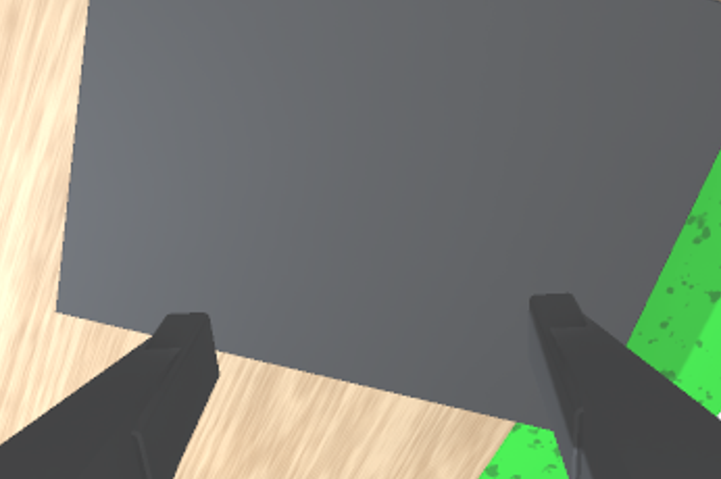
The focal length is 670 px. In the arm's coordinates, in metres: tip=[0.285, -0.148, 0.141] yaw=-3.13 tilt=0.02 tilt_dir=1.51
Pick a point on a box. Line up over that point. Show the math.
Box: pixel (378, 125)
Spot straight below the gripper: (384, 170)
Error right in the picture ≈ -0.001 m
Error up in the picture ≈ 0.017 m
Picture right, in the arm's axes = (cos(yaw), sin(yaw)) = (cos(-3.13), sin(-3.13)) = (-1.000, -0.012)
Picture up, in the arm's axes = (-sin(yaw), cos(yaw)) = (0.012, -1.000)
Move = error right × picture right + error up × picture up = -0.001 × (-1.000, -0.012) + 0.017 × (0.012, -1.000) = (0.001, -0.017) m
Goal = tip + move = (0.285, -0.148) + (0.001, -0.017) = (0.286, -0.165) m
Length of the move = √(0.001² + (-0.017)²) = 0.017 m
Lined up already (within 0.02 m)? 0.017 < 0.02, so yes
